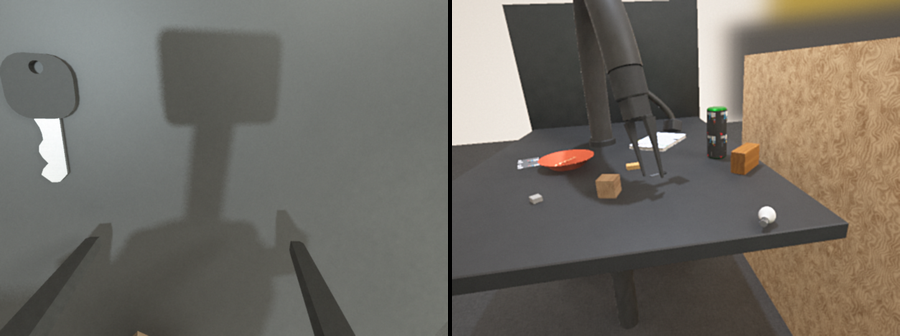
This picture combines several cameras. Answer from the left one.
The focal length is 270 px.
Input: How far away is the key located at (42, 102) from the hand's fingertips? (in m) Digits only.
Output: 0.071
